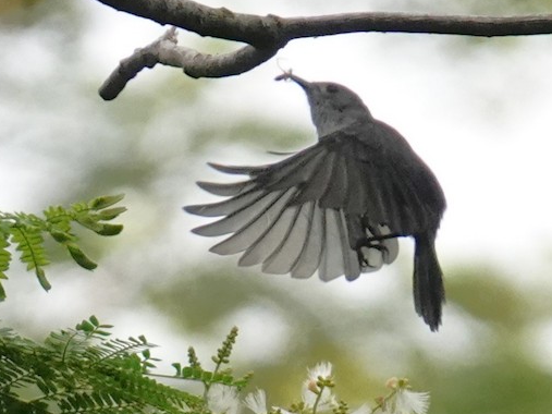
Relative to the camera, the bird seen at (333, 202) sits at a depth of 34.8 inches.
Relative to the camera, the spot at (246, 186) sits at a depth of 35.9 inches.
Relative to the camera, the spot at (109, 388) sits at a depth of 30.8 inches.
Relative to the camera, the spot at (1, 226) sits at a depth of 32.5 inches.
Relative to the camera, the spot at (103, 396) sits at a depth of 30.9 inches.
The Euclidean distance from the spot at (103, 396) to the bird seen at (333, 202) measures 6.6 inches.
